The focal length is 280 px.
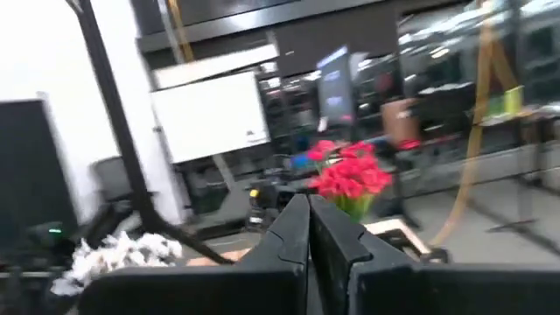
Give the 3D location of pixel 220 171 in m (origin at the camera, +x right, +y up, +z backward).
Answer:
(-0.759, -0.162, -3.238)

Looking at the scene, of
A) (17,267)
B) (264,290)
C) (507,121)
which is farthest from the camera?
(507,121)

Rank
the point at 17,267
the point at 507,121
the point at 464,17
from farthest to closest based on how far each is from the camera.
1. the point at 464,17
2. the point at 507,121
3. the point at 17,267

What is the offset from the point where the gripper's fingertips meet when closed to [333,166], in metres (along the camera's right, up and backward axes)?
(0.082, 0.001, -0.454)

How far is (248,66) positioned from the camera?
111.99 inches

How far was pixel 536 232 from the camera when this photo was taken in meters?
2.092

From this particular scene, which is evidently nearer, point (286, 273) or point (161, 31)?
point (286, 273)

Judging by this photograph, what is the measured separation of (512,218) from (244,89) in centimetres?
262.8

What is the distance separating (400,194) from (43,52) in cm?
340.7

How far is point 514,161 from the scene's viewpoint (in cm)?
349.0

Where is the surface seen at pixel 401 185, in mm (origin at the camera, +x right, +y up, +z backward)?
(1168, -288, -2897)

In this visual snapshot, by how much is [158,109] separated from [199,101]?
43.2 cm

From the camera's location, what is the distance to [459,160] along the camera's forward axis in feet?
10.899

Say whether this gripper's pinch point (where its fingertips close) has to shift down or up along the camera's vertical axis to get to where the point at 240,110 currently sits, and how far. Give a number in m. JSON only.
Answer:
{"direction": "up", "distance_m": 0.498}

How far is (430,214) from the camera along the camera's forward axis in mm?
2680

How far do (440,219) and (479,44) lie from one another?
6.300ft

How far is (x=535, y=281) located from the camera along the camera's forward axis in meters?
0.035

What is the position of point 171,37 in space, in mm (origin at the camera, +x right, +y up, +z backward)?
(-1130, 1177, -2756)

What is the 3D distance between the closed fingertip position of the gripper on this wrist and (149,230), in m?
0.820

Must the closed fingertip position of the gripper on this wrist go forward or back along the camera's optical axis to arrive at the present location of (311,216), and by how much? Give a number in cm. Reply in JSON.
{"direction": "back", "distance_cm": 2.3}

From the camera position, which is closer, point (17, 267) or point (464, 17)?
point (17, 267)

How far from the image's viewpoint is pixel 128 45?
2741 mm

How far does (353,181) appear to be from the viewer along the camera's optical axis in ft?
1.788

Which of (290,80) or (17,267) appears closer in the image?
(17,267)

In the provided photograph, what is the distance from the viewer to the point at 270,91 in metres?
2.985

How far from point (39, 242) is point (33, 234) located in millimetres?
39

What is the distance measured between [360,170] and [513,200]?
2844 millimetres
